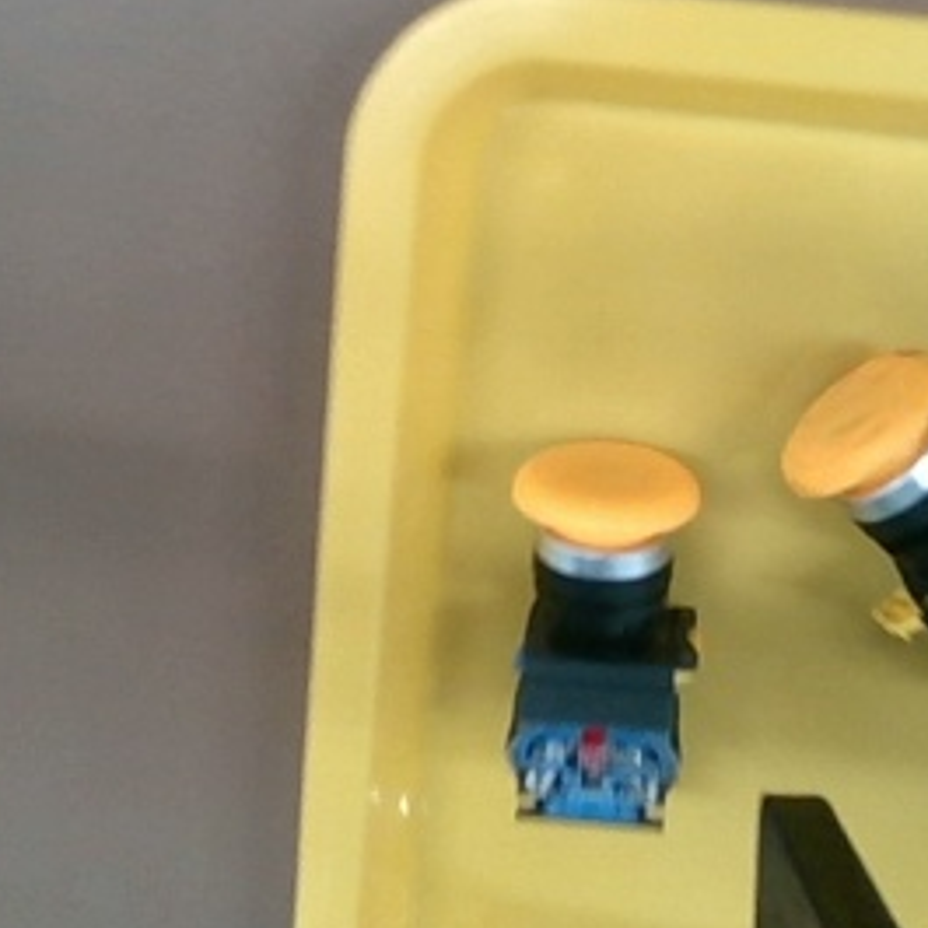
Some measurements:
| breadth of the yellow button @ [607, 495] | 3.7cm. |
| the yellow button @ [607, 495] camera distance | 27.2cm. |
